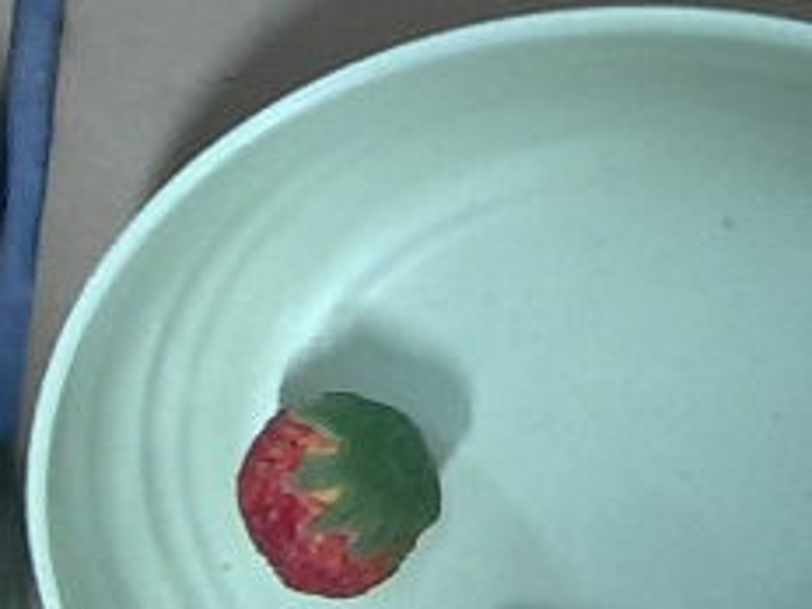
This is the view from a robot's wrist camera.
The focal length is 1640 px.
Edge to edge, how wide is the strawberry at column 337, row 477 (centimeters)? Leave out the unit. 3.1
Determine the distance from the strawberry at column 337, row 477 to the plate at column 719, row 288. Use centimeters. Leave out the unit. 6.5
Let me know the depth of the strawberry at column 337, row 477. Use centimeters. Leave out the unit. 24.9
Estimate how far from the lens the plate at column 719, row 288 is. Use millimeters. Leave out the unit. 248
